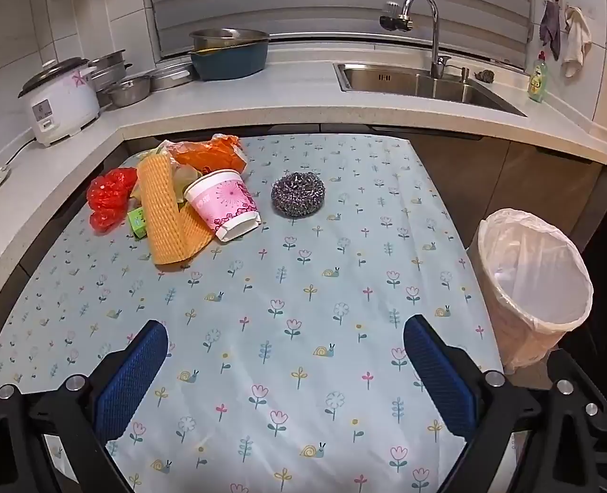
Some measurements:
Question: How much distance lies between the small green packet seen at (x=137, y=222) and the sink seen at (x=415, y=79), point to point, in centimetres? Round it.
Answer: 103cm

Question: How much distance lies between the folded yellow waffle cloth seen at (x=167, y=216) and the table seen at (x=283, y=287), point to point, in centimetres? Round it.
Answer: 16cm

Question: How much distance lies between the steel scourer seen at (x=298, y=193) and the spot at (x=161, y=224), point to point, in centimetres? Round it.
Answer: 18cm

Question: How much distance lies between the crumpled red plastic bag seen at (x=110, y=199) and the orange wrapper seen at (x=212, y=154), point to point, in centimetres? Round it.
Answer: 20cm

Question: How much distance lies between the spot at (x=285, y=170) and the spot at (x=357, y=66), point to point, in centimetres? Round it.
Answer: 71cm

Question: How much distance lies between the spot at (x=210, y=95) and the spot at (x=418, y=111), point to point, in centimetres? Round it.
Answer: 53cm

